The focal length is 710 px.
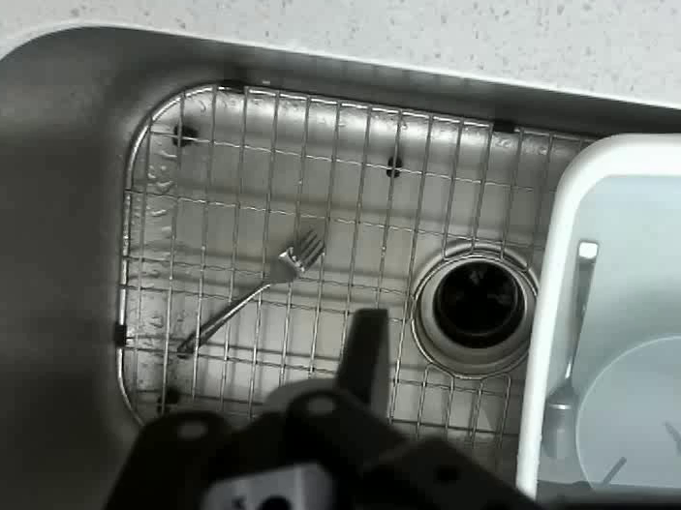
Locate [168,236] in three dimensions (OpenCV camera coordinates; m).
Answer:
(-0.156, -0.017, 0.687)

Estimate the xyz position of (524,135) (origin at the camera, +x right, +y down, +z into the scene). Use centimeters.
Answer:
(16.6, -10.8, 62.7)

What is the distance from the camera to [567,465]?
0.573m

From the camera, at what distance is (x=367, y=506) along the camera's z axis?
0.094 m

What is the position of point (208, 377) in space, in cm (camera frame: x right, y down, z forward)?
(-12.4, 11.9, 71.2)

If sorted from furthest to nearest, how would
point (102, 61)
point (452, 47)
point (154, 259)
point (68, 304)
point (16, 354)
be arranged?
1. point (154, 259)
2. point (68, 304)
3. point (16, 354)
4. point (102, 61)
5. point (452, 47)

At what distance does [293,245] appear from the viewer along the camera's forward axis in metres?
0.667

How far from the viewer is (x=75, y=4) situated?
428 millimetres

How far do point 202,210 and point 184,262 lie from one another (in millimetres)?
54

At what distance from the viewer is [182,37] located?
43.0 cm

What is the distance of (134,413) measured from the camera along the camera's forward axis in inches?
28.12

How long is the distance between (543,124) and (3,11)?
1.326ft

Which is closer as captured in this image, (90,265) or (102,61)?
(102,61)

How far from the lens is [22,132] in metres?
0.522

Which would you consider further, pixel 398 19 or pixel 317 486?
pixel 398 19

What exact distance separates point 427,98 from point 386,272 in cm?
18.4

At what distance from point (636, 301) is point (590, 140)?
0.539ft

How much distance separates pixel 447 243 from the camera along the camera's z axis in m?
0.659

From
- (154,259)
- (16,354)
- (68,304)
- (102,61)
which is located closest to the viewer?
(102,61)

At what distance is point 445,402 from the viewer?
0.693m

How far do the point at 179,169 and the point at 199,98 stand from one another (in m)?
0.066

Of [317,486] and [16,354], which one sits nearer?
[317,486]

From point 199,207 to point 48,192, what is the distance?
0.441 ft
